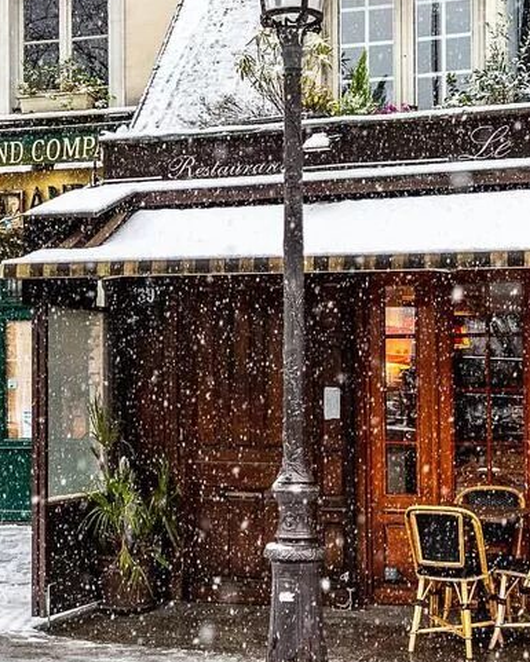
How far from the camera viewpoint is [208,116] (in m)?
10.5

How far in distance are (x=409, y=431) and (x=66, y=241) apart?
122 inches

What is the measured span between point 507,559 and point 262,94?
4329mm

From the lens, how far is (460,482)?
32.0 feet

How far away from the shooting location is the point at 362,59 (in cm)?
1020

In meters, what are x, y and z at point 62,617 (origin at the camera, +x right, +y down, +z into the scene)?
(-1.55, 2.19, 9.49)

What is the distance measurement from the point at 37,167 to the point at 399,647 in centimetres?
771

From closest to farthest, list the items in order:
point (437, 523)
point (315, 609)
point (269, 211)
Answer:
point (315, 609), point (437, 523), point (269, 211)

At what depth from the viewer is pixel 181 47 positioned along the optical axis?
11.2 metres

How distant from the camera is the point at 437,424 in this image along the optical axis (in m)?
9.83

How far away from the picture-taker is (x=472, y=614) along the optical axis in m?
9.04

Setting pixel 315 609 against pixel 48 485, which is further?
pixel 48 485

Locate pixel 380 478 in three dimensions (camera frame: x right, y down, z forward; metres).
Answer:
(0.93, 1.19, 9.96)

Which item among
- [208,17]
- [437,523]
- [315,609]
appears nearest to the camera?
[315,609]

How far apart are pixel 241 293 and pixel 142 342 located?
38.0 inches

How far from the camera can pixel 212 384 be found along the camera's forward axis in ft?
33.9

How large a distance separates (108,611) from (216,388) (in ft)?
6.58

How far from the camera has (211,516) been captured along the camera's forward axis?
10311 millimetres

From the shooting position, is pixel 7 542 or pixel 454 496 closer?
pixel 454 496

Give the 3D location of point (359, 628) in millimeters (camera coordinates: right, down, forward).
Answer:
(708, 2215, 9188)

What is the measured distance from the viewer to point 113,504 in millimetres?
9779

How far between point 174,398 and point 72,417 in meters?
0.90

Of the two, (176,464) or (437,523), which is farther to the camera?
(176,464)
